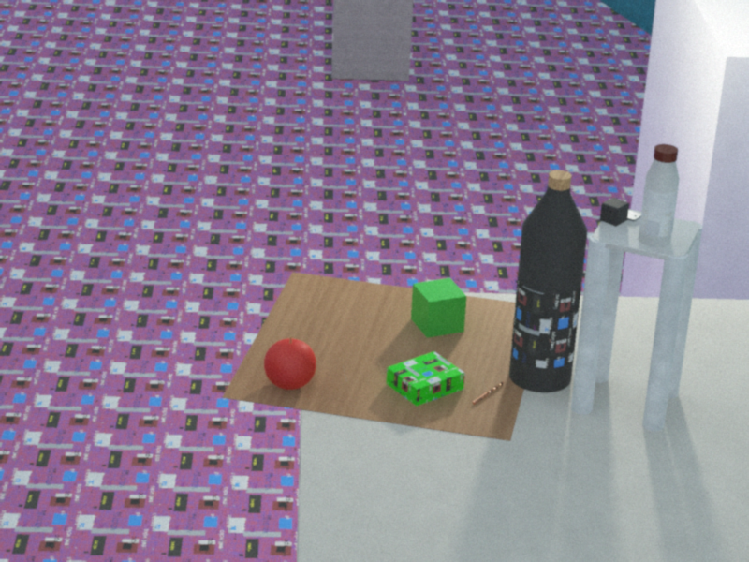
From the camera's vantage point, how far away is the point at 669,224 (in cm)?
221.7

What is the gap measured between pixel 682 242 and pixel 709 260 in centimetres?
140.6

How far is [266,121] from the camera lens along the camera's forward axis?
554.7 centimetres

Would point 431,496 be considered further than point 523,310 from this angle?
No

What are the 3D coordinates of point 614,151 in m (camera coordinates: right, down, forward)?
(0.756, -0.408, 5.448)

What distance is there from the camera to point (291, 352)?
92.28 inches

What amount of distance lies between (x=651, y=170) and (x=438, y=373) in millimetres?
418

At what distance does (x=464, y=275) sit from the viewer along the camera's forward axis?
4.656 m

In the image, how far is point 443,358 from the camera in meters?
2.416

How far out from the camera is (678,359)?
7.781 feet

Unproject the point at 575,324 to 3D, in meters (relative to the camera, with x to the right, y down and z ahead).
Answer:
(0.275, 0.060, 2.373)

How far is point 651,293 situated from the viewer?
408.9 cm

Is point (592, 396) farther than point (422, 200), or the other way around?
point (422, 200)

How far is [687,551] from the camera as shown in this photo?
2.089m

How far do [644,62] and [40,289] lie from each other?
2609 mm

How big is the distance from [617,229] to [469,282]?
2357mm

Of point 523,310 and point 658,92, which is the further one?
point 658,92

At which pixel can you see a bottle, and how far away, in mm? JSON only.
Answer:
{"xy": [659, 198], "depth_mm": 2195}
